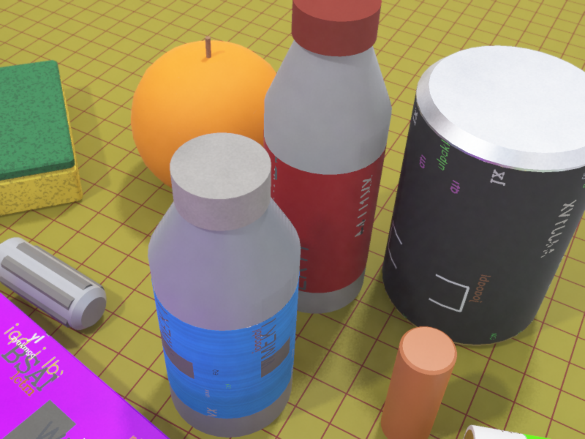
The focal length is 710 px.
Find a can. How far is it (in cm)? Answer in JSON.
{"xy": [486, 192], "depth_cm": 24.6}
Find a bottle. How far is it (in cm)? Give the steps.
Position in the image: (226, 287)
Opposite edges: (154, 296), (298, 273)
Size in the image = √((298 - 154)² + (296 - 273)²) = 146 px
True size ≈ 4.8 cm
Depth = focal length × true size / size in the image = 710 × 4.8 / 146 = 23.3 cm
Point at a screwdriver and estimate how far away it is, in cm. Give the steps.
Position in the image: (51, 284)
Opposite edges: (35, 305), (62, 261)
Size in the image = √((62 - 35)² + (305 - 261)²) = 52 px
True size ≈ 2.2 cm
Depth = focal length × true size / size in the image = 710 × 2.2 / 52 = 30.0 cm
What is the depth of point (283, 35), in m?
0.489
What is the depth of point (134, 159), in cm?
39.2
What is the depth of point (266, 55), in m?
0.470
